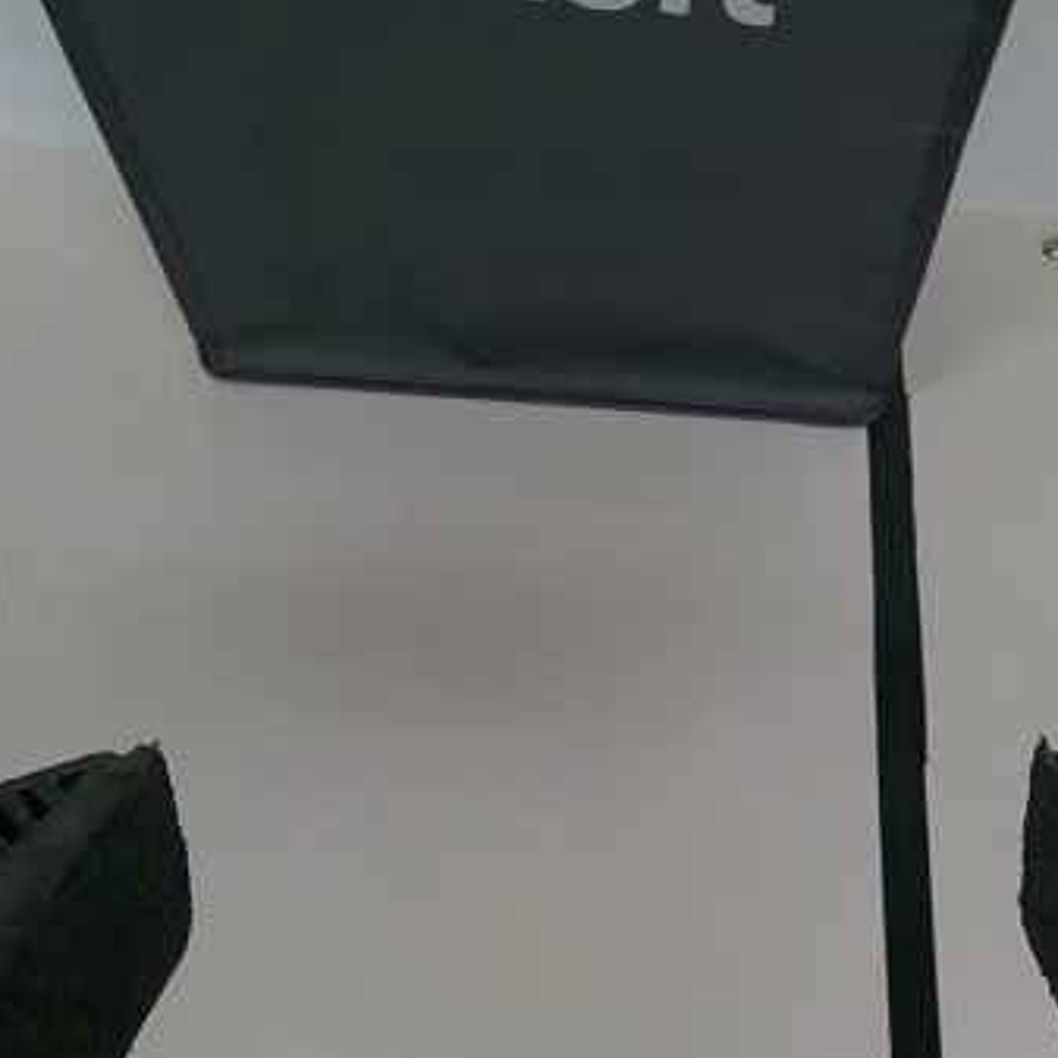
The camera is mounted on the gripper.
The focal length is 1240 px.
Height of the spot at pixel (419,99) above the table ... 14.7 centimeters.
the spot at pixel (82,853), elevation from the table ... 34.0 centimeters.
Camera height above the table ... 43.5 centimeters.
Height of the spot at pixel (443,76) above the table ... 15.7 centimeters.
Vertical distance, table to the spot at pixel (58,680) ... 0.0 centimeters.
